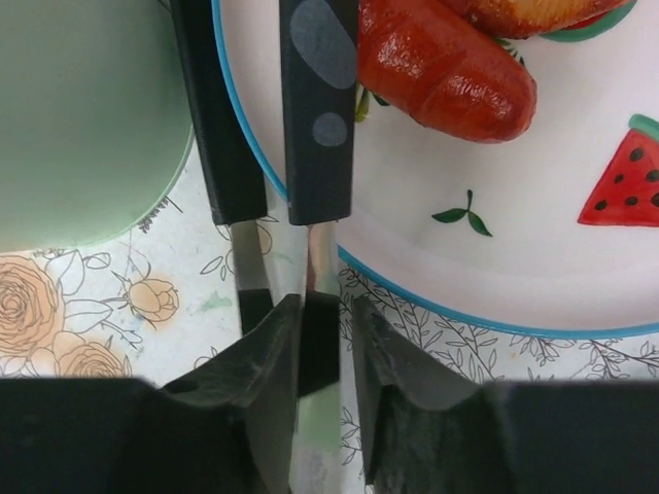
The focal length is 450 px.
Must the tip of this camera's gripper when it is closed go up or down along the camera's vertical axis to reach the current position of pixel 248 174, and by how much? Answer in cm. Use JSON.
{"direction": "up", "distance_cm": 4.4}

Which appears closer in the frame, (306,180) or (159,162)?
(306,180)

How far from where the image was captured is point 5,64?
0.079m

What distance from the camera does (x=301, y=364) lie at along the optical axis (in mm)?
129

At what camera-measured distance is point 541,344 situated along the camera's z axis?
14.9 centimetres

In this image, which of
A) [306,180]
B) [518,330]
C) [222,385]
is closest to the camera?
[222,385]

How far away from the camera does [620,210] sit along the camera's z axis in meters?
0.135

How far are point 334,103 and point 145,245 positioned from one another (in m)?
0.096

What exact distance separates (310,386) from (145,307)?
0.071 m

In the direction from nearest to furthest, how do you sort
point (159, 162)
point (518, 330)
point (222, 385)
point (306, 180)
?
point (222, 385), point (306, 180), point (518, 330), point (159, 162)

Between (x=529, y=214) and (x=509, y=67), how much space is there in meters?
0.046

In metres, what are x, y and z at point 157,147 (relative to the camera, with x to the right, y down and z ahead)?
(-0.057, -0.033, 0.146)

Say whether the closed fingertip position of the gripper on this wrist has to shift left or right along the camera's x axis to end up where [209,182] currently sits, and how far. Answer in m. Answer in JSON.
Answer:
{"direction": "left", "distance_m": 0.038}

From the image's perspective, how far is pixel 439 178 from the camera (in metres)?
0.140

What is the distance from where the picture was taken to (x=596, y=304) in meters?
0.133

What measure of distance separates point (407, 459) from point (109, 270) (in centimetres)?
14.2

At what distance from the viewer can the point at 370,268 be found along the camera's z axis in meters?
0.130

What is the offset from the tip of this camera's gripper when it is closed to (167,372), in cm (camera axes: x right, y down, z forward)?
(-5.9, 2.6, 1.4)

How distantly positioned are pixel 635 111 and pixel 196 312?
157mm

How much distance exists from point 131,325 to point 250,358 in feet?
0.305

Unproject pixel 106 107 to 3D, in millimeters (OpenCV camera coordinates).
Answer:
(-56, -35, 111)

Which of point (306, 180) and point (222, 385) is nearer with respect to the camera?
point (222, 385)

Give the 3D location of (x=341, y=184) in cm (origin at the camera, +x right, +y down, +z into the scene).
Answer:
(0.3, -1.5, 10.9)

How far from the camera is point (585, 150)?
0.135 meters

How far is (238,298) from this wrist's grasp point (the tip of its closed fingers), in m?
0.032

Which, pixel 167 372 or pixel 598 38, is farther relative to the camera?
pixel 167 372

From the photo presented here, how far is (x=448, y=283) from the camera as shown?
0.137m
